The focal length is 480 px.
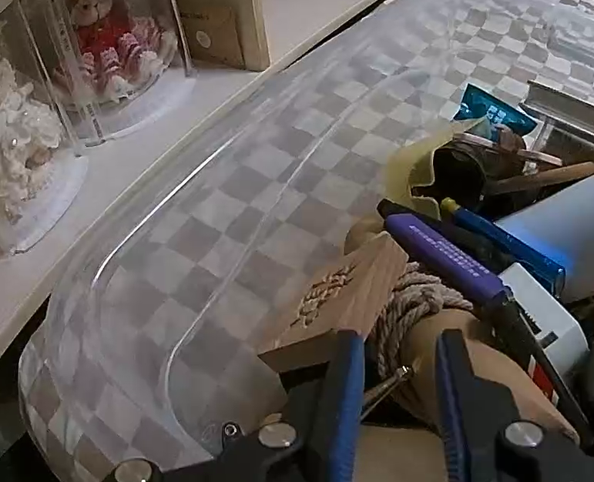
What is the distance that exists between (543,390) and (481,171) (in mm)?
141

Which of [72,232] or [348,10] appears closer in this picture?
[72,232]

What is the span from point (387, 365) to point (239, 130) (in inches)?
4.62

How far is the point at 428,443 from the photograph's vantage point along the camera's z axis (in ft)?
0.601

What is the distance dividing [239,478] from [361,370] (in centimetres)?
4.7

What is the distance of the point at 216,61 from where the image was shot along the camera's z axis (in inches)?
21.92

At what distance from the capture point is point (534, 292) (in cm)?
20.1

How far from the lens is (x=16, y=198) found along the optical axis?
15.04 inches

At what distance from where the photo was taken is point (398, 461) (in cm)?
18.9

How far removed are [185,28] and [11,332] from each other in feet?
1.295

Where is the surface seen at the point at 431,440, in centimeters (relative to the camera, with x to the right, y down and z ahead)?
(5.4, 8.6, 18.3)

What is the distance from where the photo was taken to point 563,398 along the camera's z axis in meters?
0.163

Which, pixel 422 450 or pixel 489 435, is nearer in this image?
pixel 489 435

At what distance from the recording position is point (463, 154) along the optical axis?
0.261 m

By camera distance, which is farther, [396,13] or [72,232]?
[72,232]

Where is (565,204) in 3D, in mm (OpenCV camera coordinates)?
(142, -19, 223)

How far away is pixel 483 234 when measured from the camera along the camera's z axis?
0.236 metres

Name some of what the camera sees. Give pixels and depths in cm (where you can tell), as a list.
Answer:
- clear plastic tub [155,314]
- purple tube [448,249]: 22.1 cm
- wooden block [336,306]: 19.9 cm
